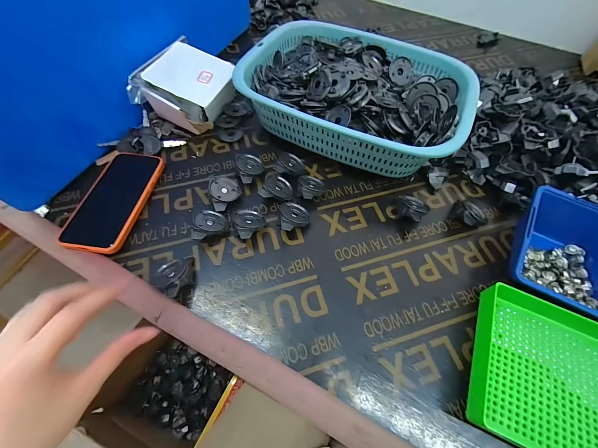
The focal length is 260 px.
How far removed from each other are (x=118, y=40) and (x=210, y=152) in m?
0.41

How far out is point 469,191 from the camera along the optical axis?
414mm

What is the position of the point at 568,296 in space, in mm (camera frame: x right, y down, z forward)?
(315, 85, 304)

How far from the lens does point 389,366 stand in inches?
11.32

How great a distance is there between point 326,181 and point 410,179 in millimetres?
135

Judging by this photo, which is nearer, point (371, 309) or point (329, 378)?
point (329, 378)

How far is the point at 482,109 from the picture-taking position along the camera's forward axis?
43.4cm

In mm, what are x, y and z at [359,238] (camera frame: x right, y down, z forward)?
(85, 20, 365)

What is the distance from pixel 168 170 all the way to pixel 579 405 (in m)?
0.58

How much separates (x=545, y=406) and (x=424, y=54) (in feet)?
1.61

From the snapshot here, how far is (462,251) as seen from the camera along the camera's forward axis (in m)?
0.36

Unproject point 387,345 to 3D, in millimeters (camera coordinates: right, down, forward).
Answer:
(101, 139, 297)

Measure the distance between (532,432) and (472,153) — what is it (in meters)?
0.35

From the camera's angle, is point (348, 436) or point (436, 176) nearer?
point (348, 436)

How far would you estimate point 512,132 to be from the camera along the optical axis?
40.6cm

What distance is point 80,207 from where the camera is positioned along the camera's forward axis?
356mm

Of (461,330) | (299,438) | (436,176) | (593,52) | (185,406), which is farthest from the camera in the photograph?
(185,406)

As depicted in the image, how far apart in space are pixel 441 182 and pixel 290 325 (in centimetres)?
31.4

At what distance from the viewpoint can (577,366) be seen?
0.28 meters

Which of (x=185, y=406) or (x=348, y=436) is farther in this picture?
(x=185, y=406)

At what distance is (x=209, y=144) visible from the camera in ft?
1.46

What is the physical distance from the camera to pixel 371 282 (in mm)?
334

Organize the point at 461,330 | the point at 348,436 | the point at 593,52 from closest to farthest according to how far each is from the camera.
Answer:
the point at 348,436
the point at 461,330
the point at 593,52
